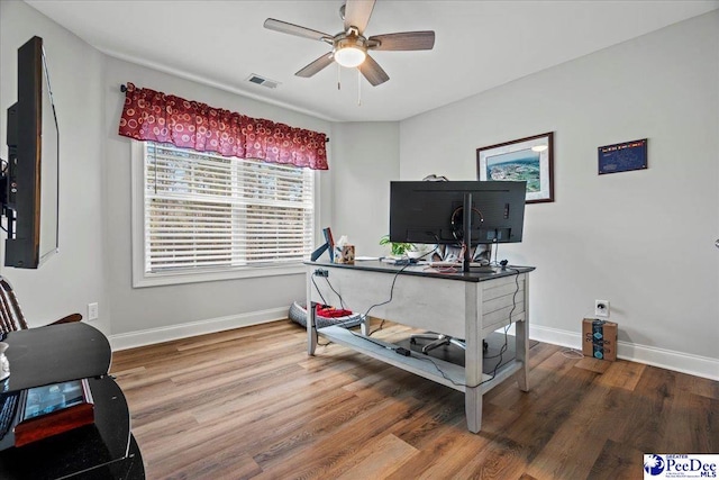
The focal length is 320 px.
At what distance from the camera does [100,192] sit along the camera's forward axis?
270 cm

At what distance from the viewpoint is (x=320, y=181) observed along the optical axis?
425 centimetres

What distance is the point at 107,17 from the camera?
2281 mm

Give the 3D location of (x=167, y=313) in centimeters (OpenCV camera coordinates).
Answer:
(-181, 69, 307)

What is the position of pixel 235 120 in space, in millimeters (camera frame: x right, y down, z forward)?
(-1304, -1250, 3412)

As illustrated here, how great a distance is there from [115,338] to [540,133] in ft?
14.0

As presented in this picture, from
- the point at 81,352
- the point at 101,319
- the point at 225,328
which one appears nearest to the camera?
the point at 81,352

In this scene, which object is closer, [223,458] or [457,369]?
[223,458]

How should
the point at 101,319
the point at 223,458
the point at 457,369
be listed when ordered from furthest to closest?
the point at 101,319
the point at 457,369
the point at 223,458

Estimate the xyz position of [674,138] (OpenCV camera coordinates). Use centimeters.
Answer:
(231, -74, 239)

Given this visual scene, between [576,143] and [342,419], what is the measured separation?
9.57 ft

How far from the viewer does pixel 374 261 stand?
2.59 meters

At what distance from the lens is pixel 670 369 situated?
2389mm

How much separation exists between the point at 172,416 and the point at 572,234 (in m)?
3.29

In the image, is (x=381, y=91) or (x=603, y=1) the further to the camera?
(x=381, y=91)

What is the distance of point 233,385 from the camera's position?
2.20 metres

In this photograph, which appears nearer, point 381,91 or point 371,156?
point 381,91

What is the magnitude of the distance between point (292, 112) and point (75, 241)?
254cm

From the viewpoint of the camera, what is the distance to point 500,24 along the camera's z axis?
237 cm

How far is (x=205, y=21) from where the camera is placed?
7.69 feet

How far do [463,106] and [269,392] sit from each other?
136 inches

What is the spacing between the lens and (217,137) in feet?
10.8

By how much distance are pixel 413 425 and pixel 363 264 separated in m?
1.05
